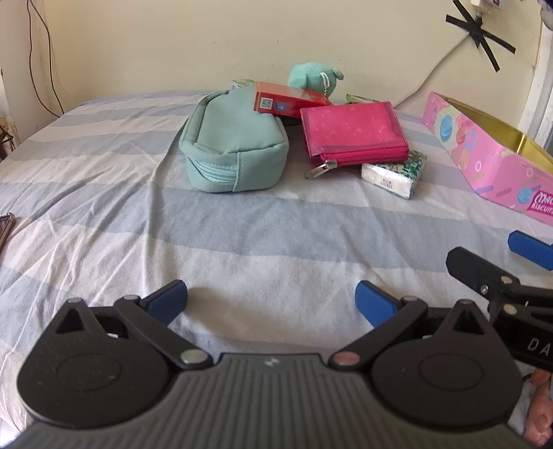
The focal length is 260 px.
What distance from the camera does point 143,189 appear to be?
0.698 ft

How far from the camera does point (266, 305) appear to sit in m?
0.143

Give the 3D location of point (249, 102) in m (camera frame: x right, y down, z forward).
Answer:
(-0.026, -0.151, 0.298)

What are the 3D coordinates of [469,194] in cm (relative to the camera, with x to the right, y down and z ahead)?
(23.9, -3.3, 23.9)

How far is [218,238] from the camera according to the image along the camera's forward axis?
0.586ft

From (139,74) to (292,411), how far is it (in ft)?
2.050

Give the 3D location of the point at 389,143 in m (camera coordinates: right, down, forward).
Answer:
(0.111, -0.073, 0.214)

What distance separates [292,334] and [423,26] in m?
0.580

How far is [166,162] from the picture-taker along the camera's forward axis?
0.247m

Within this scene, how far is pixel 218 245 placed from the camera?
174 mm

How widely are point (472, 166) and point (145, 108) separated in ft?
1.692

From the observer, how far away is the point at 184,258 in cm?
16.4

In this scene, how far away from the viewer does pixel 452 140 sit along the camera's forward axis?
30.9 cm

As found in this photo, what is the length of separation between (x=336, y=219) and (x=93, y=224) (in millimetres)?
200

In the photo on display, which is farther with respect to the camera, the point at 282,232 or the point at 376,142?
the point at 376,142

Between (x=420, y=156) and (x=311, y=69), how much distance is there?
17.5cm

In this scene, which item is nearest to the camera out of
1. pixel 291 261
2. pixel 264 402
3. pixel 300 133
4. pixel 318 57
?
pixel 264 402

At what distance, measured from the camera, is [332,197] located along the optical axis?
0.710ft

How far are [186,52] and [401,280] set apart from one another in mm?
538

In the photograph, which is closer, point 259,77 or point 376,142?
point 376,142

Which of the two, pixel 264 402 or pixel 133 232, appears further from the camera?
pixel 133 232

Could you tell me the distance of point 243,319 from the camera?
0.136m

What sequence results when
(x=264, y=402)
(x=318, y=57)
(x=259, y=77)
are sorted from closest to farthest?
1. (x=264, y=402)
2. (x=318, y=57)
3. (x=259, y=77)
